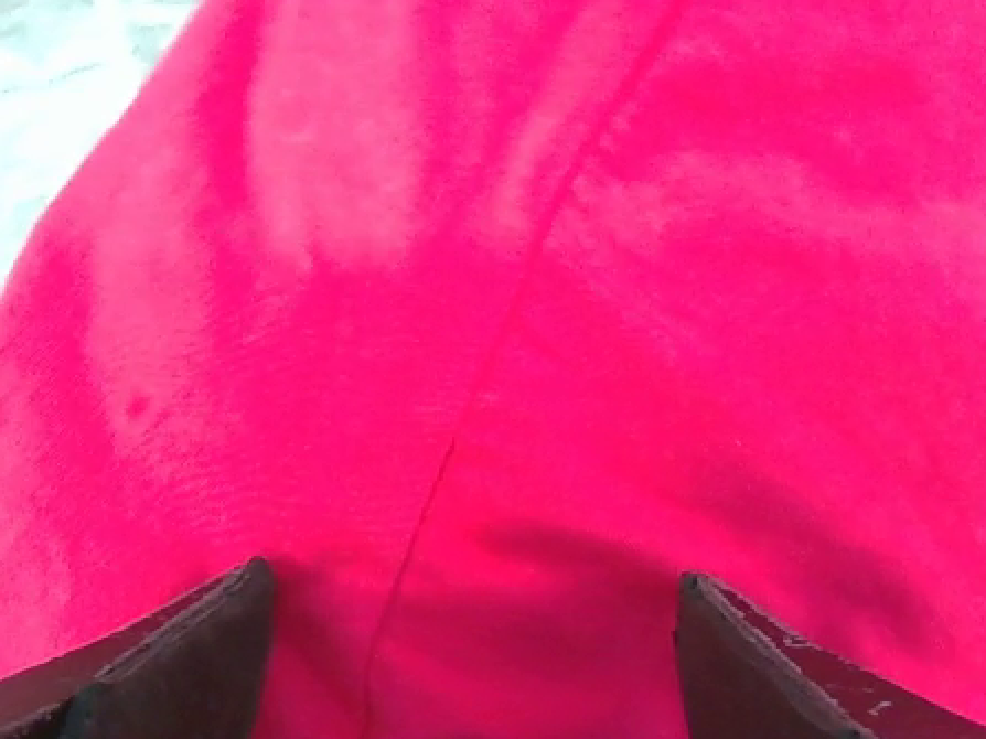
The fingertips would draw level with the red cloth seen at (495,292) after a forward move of 4.0 centimetres.
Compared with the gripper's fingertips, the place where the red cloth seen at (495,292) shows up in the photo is higher.
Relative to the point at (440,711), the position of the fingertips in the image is higher.
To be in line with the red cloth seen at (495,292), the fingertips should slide 0.4 centimetres right.
